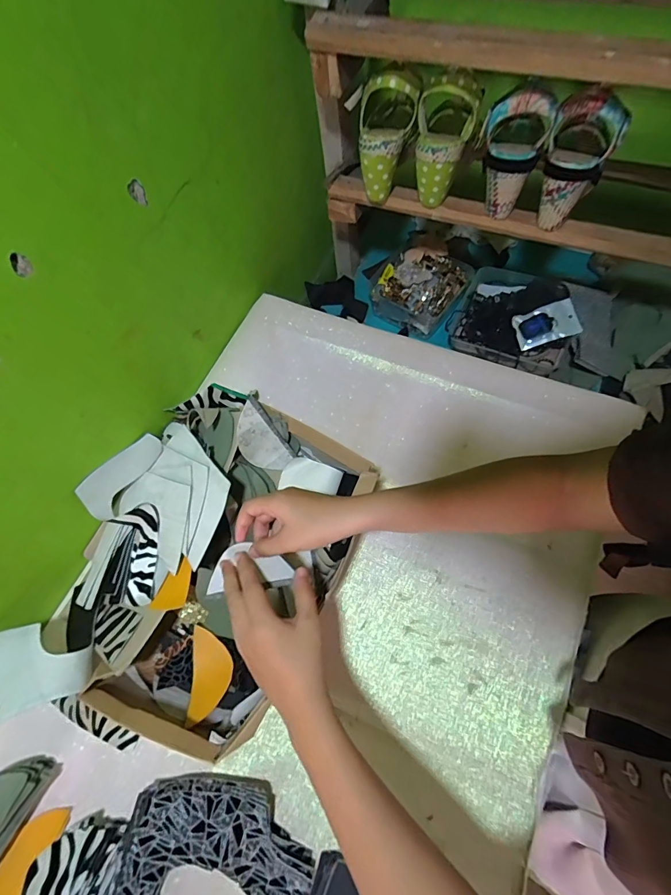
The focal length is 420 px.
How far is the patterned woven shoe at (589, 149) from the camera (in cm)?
52.1
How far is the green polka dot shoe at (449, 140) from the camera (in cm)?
57.0
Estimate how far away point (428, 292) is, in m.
0.803
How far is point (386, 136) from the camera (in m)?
0.550
